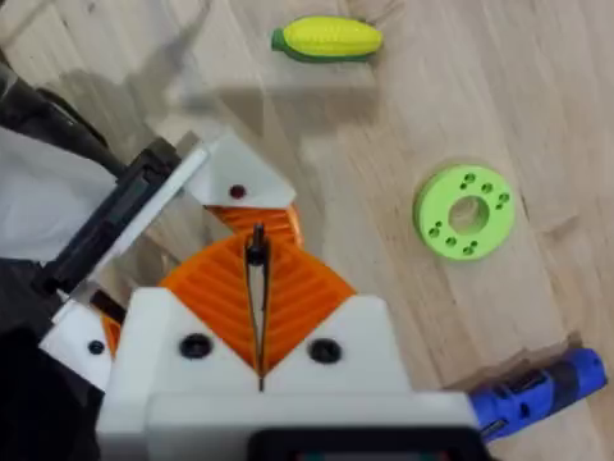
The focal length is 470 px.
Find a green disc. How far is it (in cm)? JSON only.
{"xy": [463, 206], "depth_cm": 44.2}
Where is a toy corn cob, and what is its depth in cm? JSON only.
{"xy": [321, 39], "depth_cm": 37.9}
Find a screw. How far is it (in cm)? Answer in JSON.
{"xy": [96, 346], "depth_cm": 28.4}
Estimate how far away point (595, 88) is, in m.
0.420
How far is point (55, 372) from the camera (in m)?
1.492
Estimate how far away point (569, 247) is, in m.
0.457
